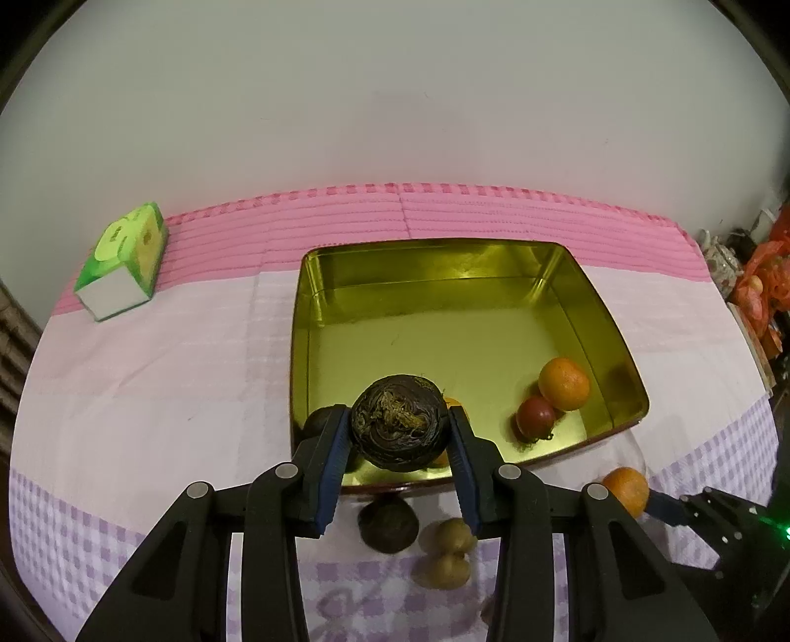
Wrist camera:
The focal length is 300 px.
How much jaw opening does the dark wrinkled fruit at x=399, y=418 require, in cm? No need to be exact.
4 centimeters
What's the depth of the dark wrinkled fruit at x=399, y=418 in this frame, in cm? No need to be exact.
11 centimeters
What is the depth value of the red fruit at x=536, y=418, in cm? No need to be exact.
18 centimeters
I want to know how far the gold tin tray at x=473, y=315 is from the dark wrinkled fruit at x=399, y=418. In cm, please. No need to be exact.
17 centimeters
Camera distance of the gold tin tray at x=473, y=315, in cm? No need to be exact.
25 centimeters
